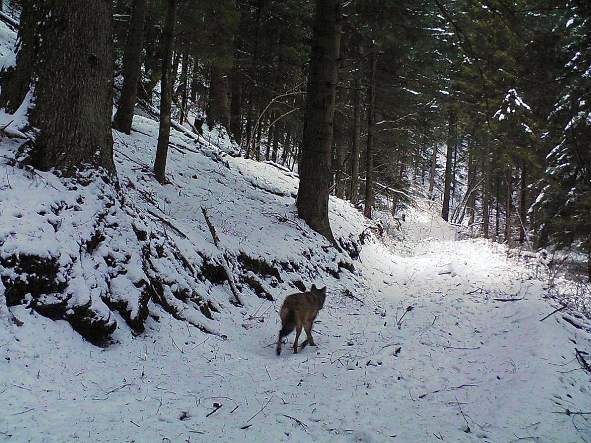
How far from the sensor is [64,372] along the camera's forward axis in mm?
3324

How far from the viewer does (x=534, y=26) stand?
811 centimetres

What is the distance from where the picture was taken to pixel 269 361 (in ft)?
15.5

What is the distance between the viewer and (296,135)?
68.8ft

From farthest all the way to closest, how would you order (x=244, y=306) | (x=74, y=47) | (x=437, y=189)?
(x=437, y=189), (x=244, y=306), (x=74, y=47)

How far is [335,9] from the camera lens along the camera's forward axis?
9.57 metres

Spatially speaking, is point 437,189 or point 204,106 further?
point 437,189

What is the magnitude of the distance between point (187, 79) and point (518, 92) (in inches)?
556

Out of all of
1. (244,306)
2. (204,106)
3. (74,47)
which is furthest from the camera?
(204,106)

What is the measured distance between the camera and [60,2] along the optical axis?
4.79 metres

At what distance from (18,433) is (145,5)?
934cm

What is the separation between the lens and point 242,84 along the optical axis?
16.0m

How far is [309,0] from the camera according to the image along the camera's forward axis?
14.1 m

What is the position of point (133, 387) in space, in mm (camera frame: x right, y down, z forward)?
(-1420, 1459, 3457)

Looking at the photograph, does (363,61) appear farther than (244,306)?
Yes

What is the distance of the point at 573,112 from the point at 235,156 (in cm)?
940

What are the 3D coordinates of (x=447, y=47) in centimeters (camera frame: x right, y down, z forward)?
(475, -543, 1228)

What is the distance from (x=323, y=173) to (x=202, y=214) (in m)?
3.38

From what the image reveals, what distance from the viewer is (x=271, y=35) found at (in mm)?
16031

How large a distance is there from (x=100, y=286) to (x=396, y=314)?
5.07 meters

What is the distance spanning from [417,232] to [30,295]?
83.4 feet

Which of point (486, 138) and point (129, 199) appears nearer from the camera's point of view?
point (129, 199)

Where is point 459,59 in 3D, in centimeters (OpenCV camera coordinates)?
(598, -589, 1433)
